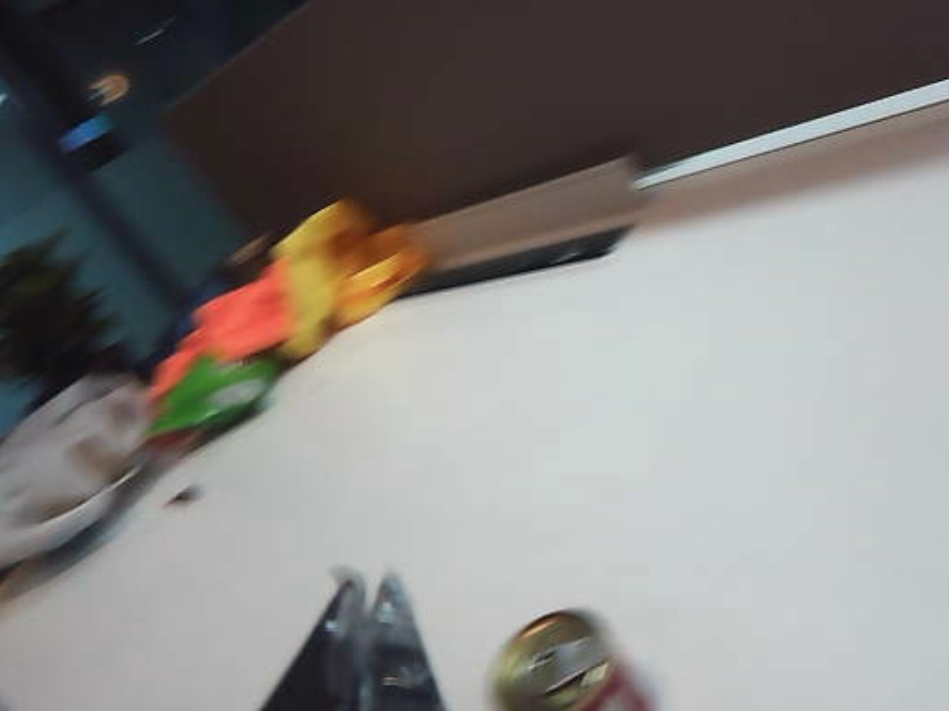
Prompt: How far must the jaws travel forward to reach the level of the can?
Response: 13.2 cm

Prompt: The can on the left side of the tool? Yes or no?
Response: No

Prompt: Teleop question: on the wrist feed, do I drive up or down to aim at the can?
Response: Down

